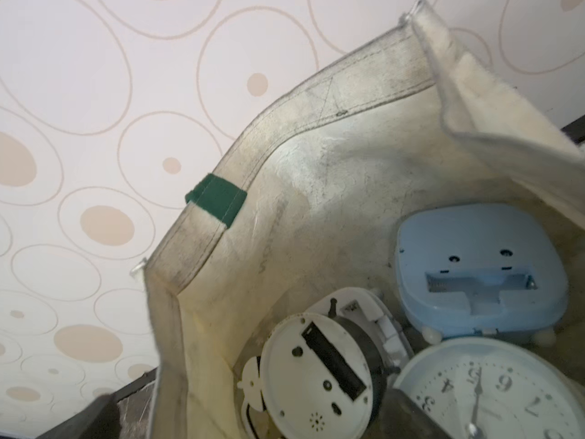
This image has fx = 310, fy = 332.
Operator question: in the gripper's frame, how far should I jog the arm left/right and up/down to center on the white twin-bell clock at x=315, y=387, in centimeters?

It's 4.6 cm to the right and 10.1 cm down in the gripper's frame.

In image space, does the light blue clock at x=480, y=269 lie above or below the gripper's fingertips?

In the photo, the light blue clock at x=480, y=269 is above the gripper's fingertips.

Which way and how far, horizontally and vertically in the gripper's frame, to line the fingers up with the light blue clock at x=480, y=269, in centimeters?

Aligning the claw with the light blue clock at x=480, y=269 in the tool frame takes 14.9 cm to the right and 2.0 cm down.

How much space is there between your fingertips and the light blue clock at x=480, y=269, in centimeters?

Around 18.4 cm, I'd say.

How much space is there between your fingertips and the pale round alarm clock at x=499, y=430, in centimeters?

Around 15.2 cm, I'd say.

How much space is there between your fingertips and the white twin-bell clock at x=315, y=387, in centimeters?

Around 14.1 cm, I'd say.

